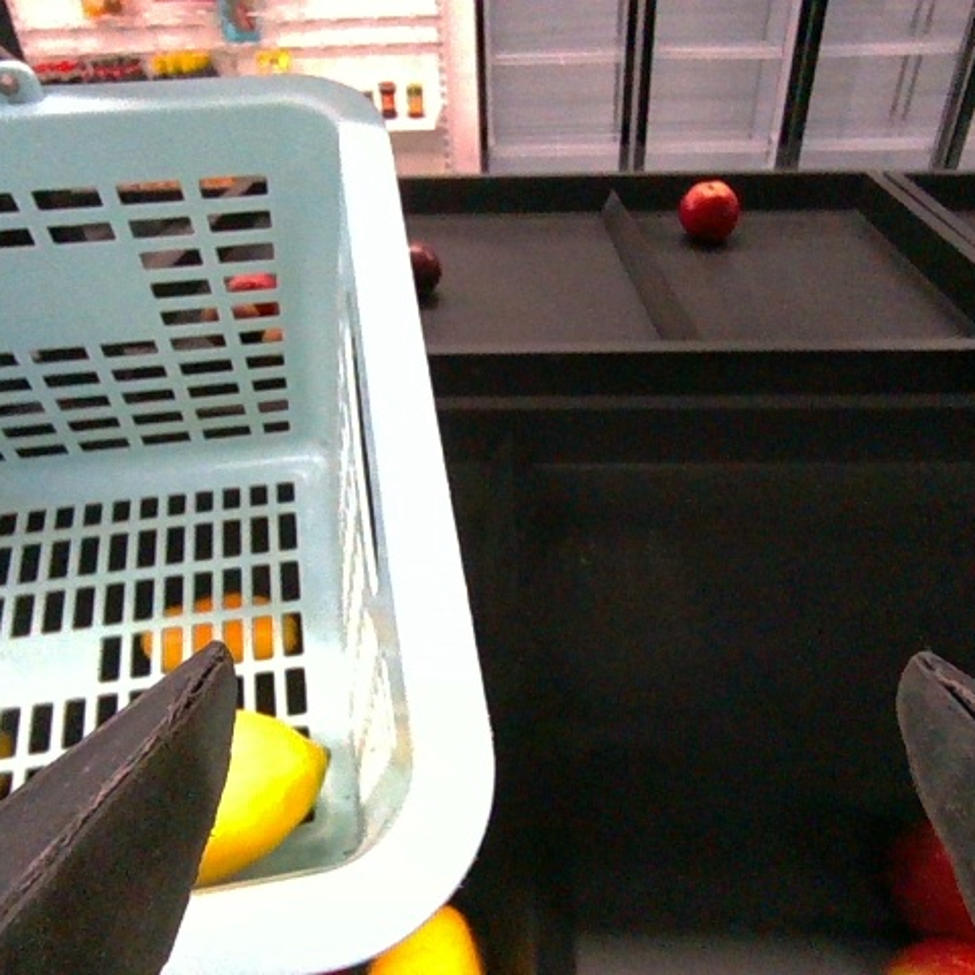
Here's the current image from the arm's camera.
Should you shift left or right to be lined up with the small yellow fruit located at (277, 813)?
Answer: left
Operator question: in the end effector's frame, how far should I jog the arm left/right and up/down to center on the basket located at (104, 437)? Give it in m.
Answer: To center the basket located at (104, 437) on the tool axis, the gripper moves 0.201 m to the left and 0.101 m down.
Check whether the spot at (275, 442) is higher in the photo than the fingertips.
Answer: Yes.
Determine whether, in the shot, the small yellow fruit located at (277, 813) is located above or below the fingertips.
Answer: In the shot, the small yellow fruit located at (277, 813) is below the fingertips.
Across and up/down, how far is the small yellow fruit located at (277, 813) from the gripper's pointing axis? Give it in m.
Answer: Move the gripper 0.088 m to the left and 0.172 m down.
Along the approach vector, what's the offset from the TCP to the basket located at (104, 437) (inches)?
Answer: Roughly 10.9 in.
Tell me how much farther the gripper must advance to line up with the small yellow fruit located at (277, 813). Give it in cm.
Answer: Around 11.7 cm forward.
